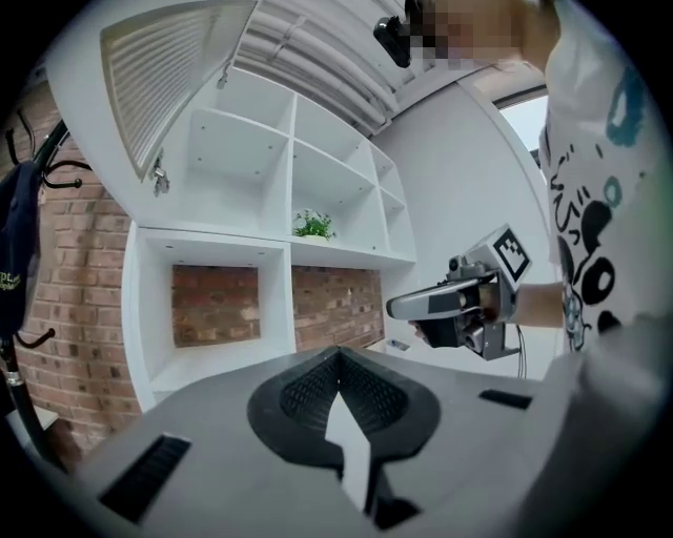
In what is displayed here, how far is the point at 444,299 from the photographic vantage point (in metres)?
0.15

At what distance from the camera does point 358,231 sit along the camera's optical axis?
0.70 m

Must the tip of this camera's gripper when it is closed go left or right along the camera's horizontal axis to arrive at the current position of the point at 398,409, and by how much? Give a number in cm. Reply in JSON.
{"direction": "right", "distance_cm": 1.7}

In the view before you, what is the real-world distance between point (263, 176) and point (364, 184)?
1.316 feet

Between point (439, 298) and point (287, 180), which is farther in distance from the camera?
point (287, 180)

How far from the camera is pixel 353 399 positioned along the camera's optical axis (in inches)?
3.12

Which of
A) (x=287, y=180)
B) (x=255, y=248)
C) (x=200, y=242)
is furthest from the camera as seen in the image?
(x=287, y=180)

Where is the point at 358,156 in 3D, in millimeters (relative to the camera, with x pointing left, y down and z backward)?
(-111, -582, -719)

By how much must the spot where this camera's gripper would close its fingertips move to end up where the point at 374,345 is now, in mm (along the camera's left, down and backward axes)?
(-203, 374, -707)

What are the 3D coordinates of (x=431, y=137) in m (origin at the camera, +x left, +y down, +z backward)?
(-0.769, -1.066, -0.955)

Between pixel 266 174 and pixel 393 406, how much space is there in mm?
619

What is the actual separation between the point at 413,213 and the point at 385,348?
965 mm

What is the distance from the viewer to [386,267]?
0.84m

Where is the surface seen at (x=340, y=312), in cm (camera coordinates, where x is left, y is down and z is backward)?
(-1.8, 22.6, -78.7)

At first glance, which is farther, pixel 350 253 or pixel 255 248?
pixel 350 253

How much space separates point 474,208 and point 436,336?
1060 millimetres

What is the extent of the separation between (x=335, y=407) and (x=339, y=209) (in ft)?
2.73

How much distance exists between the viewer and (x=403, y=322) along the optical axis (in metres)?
0.82

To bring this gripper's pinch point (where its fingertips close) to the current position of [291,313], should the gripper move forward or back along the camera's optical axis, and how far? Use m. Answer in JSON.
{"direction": "forward", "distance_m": 0.195}

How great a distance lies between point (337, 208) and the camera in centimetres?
77.5

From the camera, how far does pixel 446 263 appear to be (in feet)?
3.05

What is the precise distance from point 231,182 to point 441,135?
1474 mm

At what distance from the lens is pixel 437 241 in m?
0.97

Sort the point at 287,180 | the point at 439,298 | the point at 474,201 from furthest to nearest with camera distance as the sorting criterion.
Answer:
the point at 474,201
the point at 287,180
the point at 439,298

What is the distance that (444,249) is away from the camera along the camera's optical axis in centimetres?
94.2

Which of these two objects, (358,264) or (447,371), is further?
(358,264)

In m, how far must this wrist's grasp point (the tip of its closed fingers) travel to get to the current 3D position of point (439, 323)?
0.15
